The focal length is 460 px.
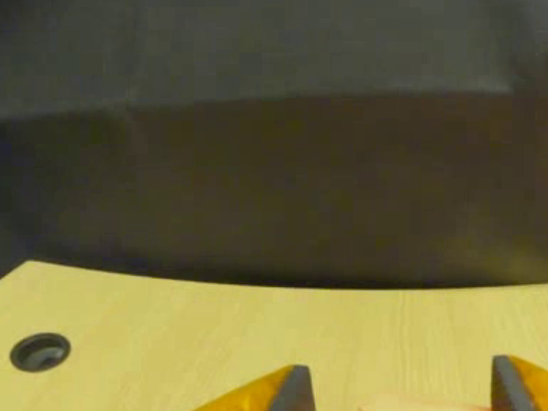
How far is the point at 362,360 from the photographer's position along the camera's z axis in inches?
9.99

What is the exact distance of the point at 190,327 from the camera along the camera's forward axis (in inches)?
12.18

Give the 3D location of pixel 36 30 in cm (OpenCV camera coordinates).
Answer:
(-22.9, -16.6, 34.8)

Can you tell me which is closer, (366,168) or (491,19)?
(491,19)

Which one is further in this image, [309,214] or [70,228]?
[70,228]

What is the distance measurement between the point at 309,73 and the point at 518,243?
200 mm

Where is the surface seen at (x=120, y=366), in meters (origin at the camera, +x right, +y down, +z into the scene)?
(-0.107, 0.119, 0.274)

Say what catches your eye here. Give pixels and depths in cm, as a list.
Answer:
- pale wooden table (157,340): 29.8 cm

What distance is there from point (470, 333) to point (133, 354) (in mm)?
220

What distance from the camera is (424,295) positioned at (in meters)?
0.30

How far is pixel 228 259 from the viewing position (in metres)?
0.36

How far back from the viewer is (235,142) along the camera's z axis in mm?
322

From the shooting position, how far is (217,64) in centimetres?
30.6

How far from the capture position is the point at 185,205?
35.5cm

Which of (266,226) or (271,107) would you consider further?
(266,226)

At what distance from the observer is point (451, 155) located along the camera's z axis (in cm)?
27.9

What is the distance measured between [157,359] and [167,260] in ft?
0.39

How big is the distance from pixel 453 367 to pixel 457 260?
4.02 inches
